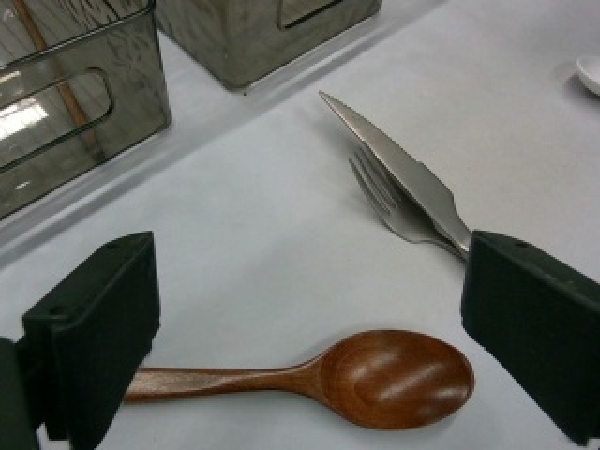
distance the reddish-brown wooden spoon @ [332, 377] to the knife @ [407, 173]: 12cm
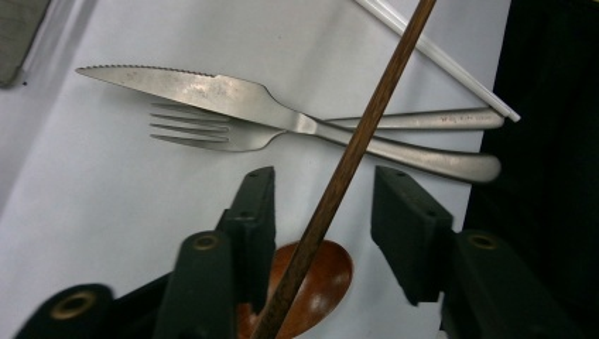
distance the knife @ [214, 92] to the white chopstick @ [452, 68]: 14cm
